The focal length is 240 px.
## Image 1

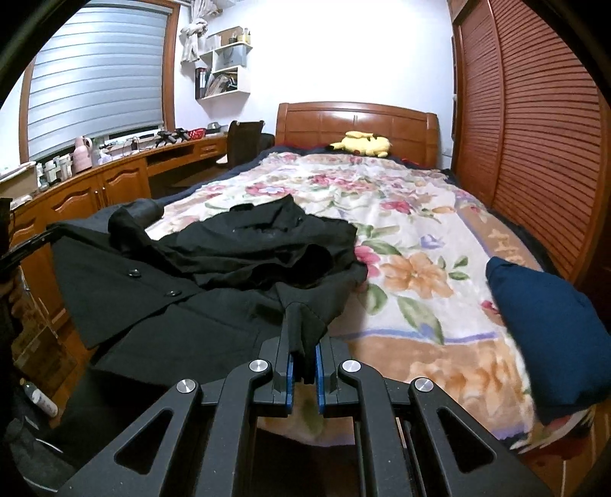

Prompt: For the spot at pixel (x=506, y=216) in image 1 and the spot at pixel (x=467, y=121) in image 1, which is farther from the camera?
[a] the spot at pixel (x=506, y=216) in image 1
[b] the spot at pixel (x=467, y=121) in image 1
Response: [b]

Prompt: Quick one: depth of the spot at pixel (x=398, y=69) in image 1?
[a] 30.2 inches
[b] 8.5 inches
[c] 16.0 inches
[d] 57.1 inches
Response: [d]

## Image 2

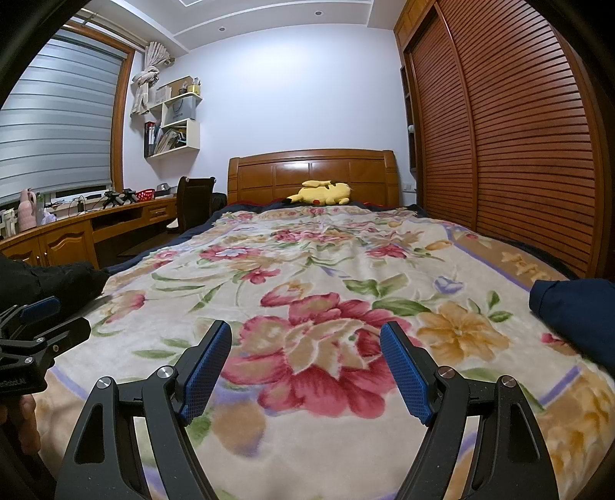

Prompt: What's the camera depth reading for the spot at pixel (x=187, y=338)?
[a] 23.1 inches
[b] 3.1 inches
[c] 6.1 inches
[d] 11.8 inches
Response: [d]

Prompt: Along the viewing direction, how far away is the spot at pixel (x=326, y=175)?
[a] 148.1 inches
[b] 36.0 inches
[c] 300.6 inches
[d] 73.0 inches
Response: [d]

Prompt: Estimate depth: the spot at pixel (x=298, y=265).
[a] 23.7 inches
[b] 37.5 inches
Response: [a]

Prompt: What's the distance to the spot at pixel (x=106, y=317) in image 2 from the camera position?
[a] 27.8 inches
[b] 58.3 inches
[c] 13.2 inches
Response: [c]

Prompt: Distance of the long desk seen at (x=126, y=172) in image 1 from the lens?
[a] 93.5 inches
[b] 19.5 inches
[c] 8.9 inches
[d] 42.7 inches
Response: [d]

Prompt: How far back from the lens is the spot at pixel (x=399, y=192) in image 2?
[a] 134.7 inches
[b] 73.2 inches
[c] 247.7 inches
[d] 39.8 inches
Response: [b]

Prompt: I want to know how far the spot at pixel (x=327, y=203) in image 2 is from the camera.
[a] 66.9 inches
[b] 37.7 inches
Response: [a]

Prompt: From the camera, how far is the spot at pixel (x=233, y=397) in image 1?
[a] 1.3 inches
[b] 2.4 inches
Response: [b]

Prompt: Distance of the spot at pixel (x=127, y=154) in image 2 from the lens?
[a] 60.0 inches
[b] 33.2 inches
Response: [a]

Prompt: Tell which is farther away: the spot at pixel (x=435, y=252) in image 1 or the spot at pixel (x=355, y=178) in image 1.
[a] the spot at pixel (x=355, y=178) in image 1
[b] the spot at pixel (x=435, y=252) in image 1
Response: [a]

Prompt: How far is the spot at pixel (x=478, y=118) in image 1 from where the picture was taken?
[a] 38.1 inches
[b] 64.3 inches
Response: [a]

